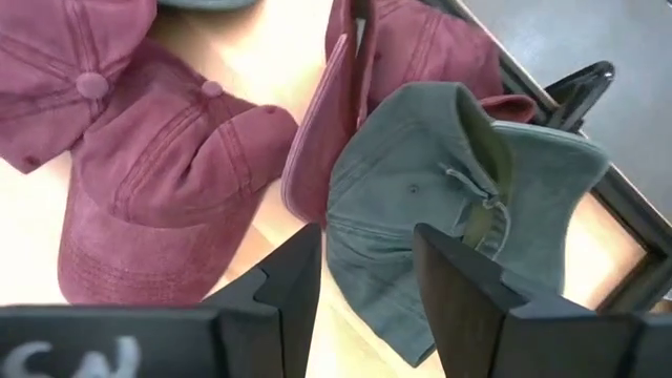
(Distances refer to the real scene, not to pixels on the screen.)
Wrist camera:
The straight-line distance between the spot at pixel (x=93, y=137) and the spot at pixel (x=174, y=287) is 118 mm.
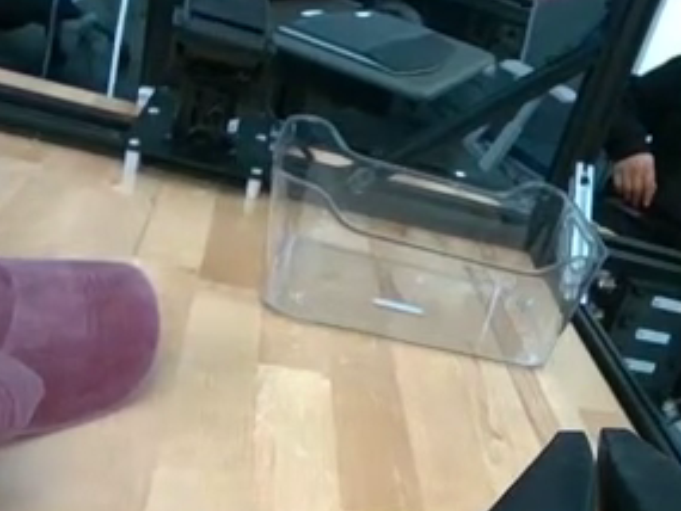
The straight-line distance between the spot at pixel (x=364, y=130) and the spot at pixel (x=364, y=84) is 71 mm.
